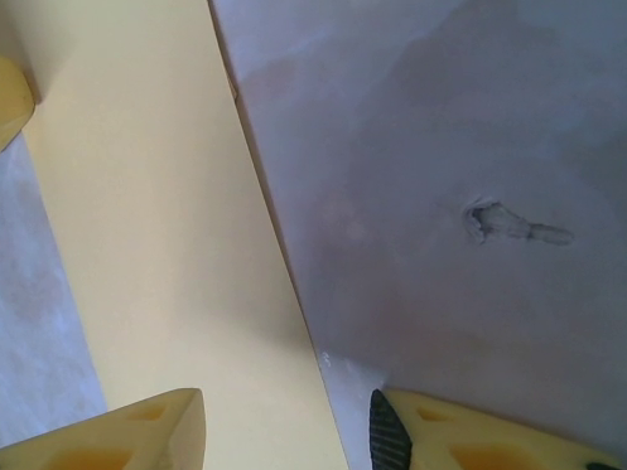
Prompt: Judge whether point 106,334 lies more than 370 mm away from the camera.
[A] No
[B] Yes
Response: A

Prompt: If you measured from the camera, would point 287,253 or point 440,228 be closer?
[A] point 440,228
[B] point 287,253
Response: A

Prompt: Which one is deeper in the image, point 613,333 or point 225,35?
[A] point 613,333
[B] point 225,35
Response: B

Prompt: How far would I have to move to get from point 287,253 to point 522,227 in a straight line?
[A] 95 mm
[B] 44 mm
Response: B

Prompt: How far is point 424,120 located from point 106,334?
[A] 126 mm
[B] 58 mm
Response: A

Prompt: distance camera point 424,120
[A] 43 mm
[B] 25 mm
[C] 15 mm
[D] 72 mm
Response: D

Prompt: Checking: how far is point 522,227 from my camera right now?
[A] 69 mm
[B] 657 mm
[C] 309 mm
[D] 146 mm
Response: A

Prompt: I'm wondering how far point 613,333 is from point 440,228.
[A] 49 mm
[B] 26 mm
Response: B

